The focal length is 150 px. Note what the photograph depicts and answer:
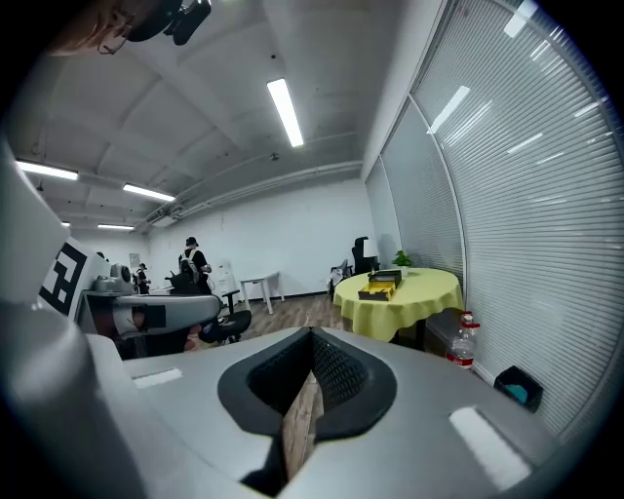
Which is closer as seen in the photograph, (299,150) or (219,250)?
(299,150)

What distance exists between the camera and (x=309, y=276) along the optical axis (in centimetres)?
344.4

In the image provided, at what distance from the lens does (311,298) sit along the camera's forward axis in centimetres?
324.4

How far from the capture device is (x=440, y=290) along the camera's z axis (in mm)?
704

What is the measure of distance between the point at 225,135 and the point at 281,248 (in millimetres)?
2832

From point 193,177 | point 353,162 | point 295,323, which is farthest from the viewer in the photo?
point 193,177

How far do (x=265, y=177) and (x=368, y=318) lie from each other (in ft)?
12.619

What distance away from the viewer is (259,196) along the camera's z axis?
3.575 metres

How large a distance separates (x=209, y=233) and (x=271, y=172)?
2.500 m

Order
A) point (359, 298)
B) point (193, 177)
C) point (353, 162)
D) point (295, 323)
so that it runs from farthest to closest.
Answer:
point (193, 177) → point (353, 162) → point (295, 323) → point (359, 298)

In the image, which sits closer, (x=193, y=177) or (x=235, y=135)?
(x=235, y=135)

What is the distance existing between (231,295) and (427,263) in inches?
97.91

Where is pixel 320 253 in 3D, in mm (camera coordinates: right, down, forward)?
(186, 56, 3403)

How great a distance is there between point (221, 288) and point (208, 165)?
3280 millimetres

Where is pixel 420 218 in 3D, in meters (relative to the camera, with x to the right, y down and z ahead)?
(1.171, -0.354, 1.362)

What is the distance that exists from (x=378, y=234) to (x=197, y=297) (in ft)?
10.101

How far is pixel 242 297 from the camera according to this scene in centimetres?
369.5

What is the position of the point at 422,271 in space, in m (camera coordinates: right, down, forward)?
(1.045, 0.189, 1.199)

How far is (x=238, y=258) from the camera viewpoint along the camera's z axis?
3.669 m

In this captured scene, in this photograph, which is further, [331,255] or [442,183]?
[331,255]

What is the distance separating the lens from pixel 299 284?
347.5 centimetres

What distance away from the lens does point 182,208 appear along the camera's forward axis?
11.429 ft

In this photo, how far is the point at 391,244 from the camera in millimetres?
2252
